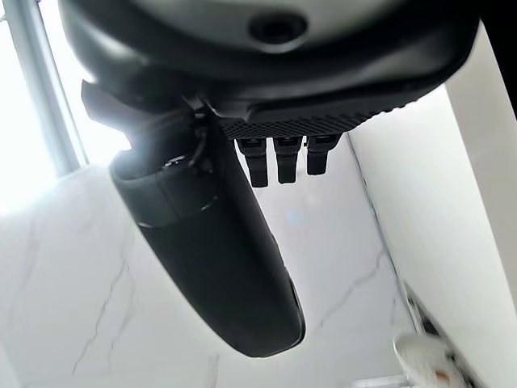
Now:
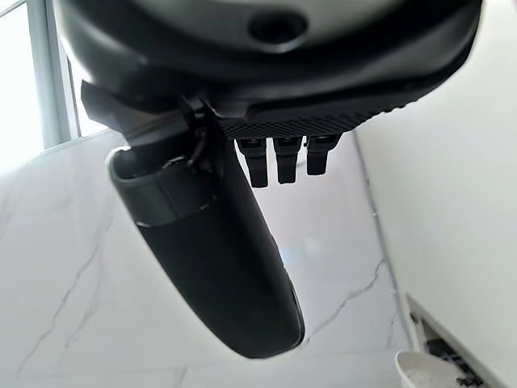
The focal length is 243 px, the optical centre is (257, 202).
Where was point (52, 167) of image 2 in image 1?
[69, 193]
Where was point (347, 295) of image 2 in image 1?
[353, 283]
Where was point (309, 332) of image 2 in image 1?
[323, 317]
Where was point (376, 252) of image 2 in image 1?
[376, 244]
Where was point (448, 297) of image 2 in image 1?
[434, 293]
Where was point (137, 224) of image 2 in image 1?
on the gripper
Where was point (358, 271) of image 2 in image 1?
[361, 261]
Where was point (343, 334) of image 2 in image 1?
[353, 316]
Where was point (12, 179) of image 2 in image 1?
[32, 207]
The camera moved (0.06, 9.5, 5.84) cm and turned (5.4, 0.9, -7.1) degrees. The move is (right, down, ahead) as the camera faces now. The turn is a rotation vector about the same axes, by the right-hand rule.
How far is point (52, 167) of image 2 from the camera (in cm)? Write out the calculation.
Match in image 1: (69, 193)
Lens distortion: small
Without the rotation = (69, 193) rotated by (-5.4, -0.9, 7.1) degrees = (65, 192)
Disparity in y = 192 − 167 = 25 px
Pixels from centre = 192 − 202 = -10 px
Depth = (focal length × move down − pixels from centre × move ahead) ÷ disparity = (243 × 9.5 − (-10) × 5.84) ÷ 25 = (2308.5 − (-58.4)) ÷ 25 = 2366.9 ÷ 25 = 94.7 cm
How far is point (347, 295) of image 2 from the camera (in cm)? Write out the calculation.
Match in image 1: (353, 283)
Lens distortion: small
Without the rotation = (353, 283) rotated by (-5.4, -0.9, 7.1) degrees = (340, 320)
Disparity in y = 320 − 295 = 25 px
Pixels from centre = 320 − 202 = 118 px
Depth = (focal length × move down − pixels from centre × move ahead) ÷ disparity = (243 × 9.5 − 118 × 5.84) ÷ 25 = (2308.5 − 689.12) ÷ 25 = 1619.38 ÷ 25 = 64.8 cm
